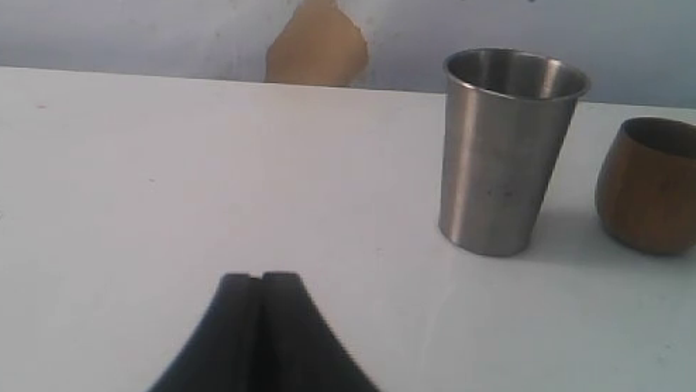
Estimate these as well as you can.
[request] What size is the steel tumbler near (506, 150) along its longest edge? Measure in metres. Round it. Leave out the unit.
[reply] 0.14
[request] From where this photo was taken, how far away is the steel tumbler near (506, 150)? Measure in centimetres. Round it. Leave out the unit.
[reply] 44
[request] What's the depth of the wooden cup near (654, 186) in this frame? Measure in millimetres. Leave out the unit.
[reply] 455
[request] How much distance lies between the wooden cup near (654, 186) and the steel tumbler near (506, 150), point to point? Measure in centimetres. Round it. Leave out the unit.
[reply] 11
